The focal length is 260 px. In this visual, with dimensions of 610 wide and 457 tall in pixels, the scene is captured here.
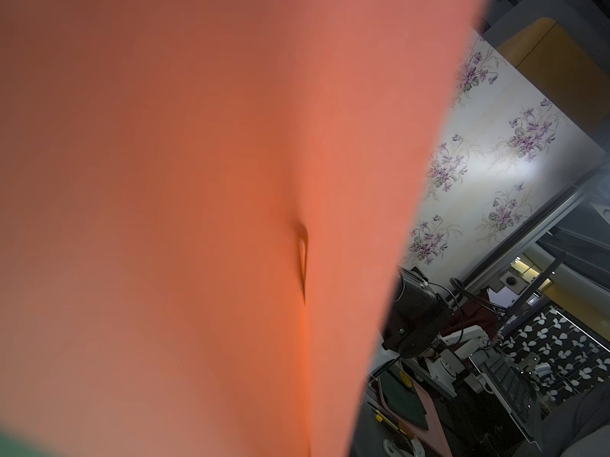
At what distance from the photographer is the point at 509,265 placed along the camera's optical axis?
69.8 cm

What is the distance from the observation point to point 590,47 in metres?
1.540

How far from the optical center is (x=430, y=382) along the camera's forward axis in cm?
119.8

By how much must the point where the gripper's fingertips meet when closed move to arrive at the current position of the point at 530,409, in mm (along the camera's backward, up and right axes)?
(-519, -369, 553)

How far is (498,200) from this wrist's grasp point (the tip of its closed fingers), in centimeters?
80.3

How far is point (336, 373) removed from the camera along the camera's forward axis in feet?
0.414

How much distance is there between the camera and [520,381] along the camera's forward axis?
2.396 feet

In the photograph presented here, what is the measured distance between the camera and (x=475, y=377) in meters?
0.712

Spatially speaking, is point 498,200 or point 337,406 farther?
point 498,200

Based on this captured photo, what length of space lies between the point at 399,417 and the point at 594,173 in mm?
875

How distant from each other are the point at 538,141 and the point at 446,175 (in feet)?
0.740

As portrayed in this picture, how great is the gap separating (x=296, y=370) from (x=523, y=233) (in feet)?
2.632

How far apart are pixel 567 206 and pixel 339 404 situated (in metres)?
0.856

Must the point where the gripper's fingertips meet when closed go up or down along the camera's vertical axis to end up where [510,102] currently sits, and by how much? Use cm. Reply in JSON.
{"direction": "up", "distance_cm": 34.8}

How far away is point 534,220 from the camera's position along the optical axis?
2.194 feet

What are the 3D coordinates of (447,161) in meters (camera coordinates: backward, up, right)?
(-0.688, 0.172, 0.393)

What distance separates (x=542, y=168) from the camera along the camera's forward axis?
0.645 metres

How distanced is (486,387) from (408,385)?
1.602ft

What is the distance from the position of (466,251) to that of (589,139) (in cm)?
37.8

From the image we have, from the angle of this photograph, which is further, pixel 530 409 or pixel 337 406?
pixel 530 409

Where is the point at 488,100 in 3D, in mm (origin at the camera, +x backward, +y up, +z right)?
(-634, 307, 469)

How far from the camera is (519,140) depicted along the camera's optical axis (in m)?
0.641

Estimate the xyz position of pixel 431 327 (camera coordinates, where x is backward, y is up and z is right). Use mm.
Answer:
(-447, -164, 223)
